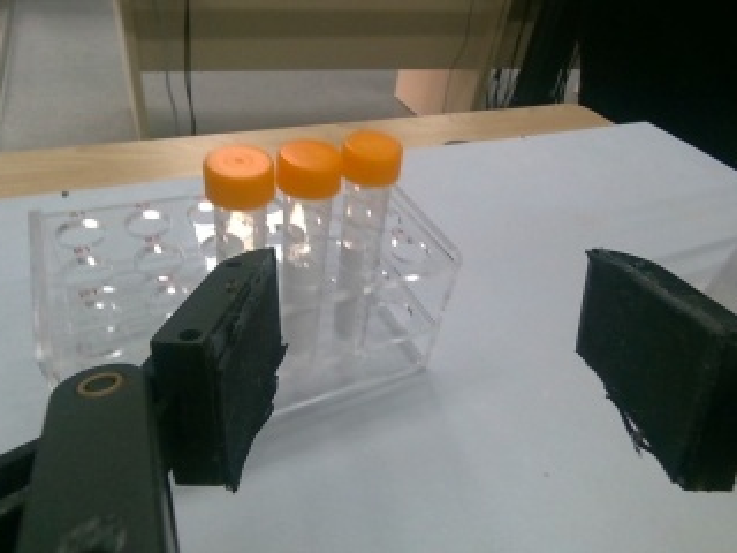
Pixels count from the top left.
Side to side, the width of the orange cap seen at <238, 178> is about 0.019 metres.
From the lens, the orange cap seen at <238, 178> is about 0.144 metres away.
